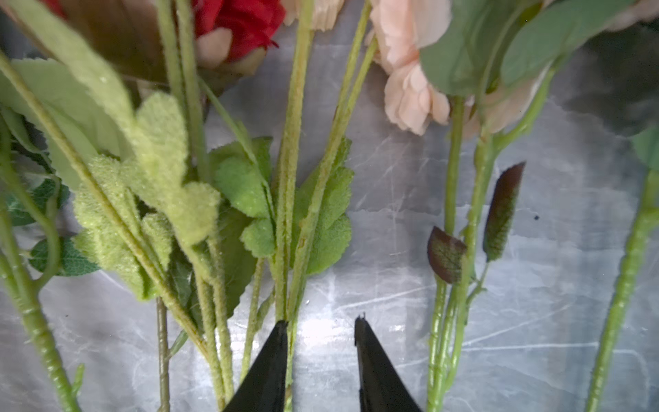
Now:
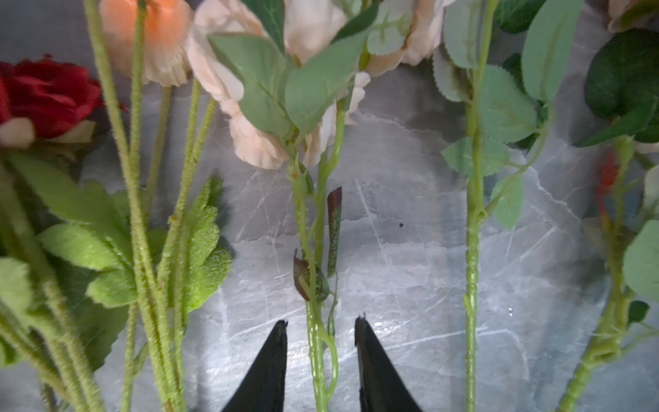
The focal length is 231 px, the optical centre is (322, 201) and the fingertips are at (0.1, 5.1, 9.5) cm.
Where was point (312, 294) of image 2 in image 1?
[466, 277]
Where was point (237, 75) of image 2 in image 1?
[451, 11]
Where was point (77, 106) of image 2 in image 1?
[265, 27]
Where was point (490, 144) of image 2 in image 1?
out of view
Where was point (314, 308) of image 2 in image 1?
[459, 292]
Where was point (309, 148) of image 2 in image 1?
[500, 110]
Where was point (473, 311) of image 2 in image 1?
[616, 324]
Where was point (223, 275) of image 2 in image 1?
[345, 243]
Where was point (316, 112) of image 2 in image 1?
[537, 64]
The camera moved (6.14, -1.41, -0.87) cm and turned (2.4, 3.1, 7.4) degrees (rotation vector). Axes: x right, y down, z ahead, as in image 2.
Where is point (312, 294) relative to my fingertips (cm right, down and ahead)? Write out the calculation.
In image 1: (466, 277)
Lens distortion: small
With the camera's turn undone = (466, 277) rotated by (-2.4, -3.1, -7.4) degrees = (460, 267)
Disparity in x = 460 − 312 = 148 px
Pixels from centre = 460 − 322 = 138 px
Depth = (focal length × move right − pixels from centre × move ahead) ÷ disparity = (231 × 6.14 − 138 × (-0.87)) ÷ 148 = (1418.34 − (-120.06)) ÷ 148 = 1538.4 ÷ 148 = 10.4 cm
Right of the camera ≈ -0.4 cm
Down from the camera ≈ 3.9 cm
From the fingertips = (right, down, depth) − fingertips = (-0.4, 3.9, 10.4) − (0.1, 5.1, 9.5) = (-0.5, -1.2, 0.9) cm
If I closed now, would that point be between the fingertips? maybe
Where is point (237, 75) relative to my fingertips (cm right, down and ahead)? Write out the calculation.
In image 1: (451, 11)
Lens distortion: small
With the camera's turn undone = (451, 11) rotated by (-2.4, -3.1, -7.4) degrees = (408, 18)
Disparity in x = 408 − 237 = 171 px
Pixels from centre = 408 − 322 = 86 px
Depth = (focal length × move right − pixels from centre × move ahead) ÷ disparity = (231 × 6.14 − 86 × (-0.87)) ÷ 171 = (1418.34 − (-74.82)) ÷ 171 = 1493.16 ÷ 171 = 8.7 cm
Right of the camera ≈ -3.2 cm
Down from the camera ≈ -4.4 cm
From the fingertips = (right, down, depth) − fingertips = (-3.2, -4.4, 8.7) − (0.1, 5.1, 9.5) = (-3.3, -9.5, -0.8) cm
If I closed now, would that point be between the fingertips? no
